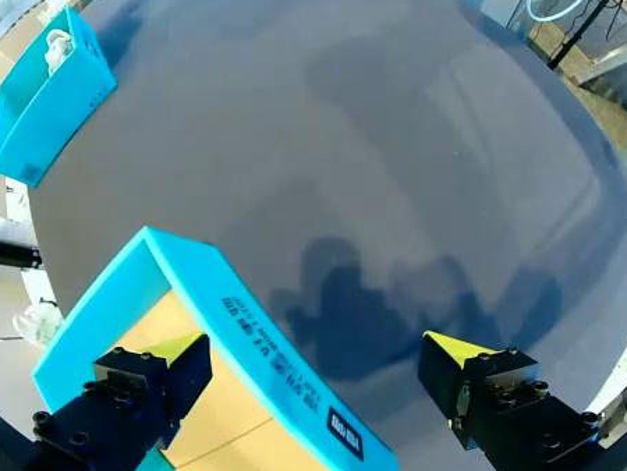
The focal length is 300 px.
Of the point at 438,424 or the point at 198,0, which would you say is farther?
the point at 198,0

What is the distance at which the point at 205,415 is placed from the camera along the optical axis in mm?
322

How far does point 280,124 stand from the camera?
1.234ft

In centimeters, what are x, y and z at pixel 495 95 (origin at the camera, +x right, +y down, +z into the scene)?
(28.1, -21.4, 35.3)

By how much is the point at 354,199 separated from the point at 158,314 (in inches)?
11.77

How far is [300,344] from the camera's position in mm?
331

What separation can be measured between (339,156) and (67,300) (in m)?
0.514

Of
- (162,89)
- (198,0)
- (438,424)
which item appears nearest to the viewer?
(438,424)

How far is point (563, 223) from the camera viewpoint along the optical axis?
1.034ft

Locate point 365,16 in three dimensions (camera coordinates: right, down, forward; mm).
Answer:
(89, -375, 397)

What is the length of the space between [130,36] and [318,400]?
0.772 meters

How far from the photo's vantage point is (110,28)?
483 millimetres

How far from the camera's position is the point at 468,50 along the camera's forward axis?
36.9cm

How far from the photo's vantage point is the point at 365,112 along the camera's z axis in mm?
367

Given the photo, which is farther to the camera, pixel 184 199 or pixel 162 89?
pixel 162 89

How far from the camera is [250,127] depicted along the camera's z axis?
0.381m

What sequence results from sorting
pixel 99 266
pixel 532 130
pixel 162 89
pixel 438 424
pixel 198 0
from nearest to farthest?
pixel 438 424
pixel 532 130
pixel 99 266
pixel 162 89
pixel 198 0

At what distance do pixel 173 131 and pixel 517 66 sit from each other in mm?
587

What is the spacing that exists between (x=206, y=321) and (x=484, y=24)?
63.0cm

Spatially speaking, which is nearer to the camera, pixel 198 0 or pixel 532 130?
pixel 532 130

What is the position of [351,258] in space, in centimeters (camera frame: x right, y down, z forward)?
(4.4, 2.7, 34.1)

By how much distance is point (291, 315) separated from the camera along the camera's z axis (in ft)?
1.106

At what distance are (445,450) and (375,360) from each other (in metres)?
0.179
